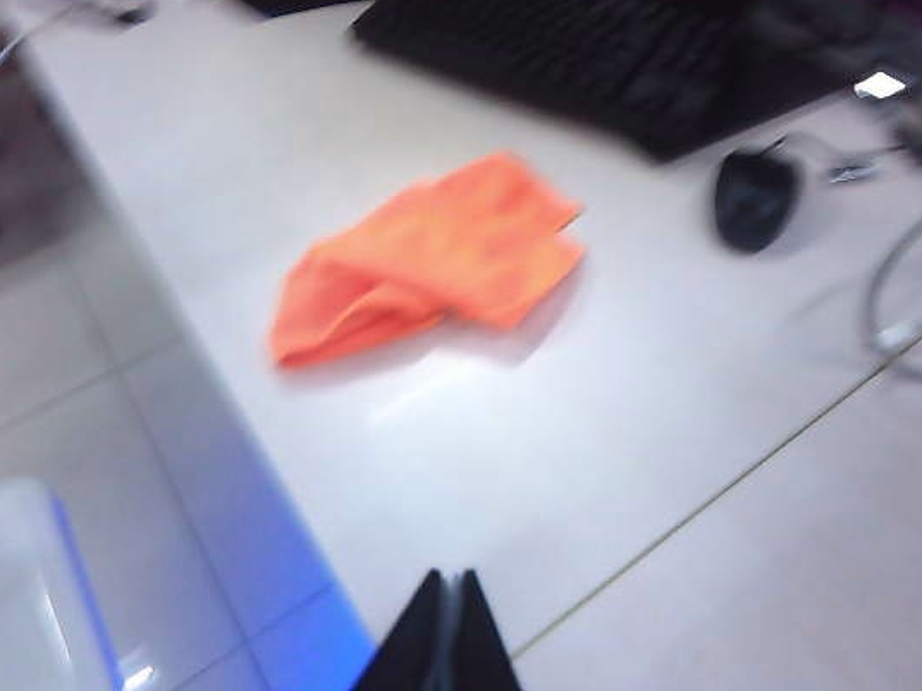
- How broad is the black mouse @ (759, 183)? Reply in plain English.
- The span of the black mouse @ (759, 183) from edge to edge is 5.7 centimetres.
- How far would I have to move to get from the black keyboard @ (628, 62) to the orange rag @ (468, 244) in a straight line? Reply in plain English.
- The black keyboard @ (628, 62) and the orange rag @ (468, 244) sit about 23.0 centimetres from each other.
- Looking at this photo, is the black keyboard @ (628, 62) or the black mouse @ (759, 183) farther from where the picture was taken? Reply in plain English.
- Comparing how far the black keyboard @ (628, 62) and the black mouse @ (759, 183) are from the camera, the farther is the black keyboard.
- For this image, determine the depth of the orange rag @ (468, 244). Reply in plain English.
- Measured from the camera, the orange rag @ (468, 244) is 55.5 centimetres away.
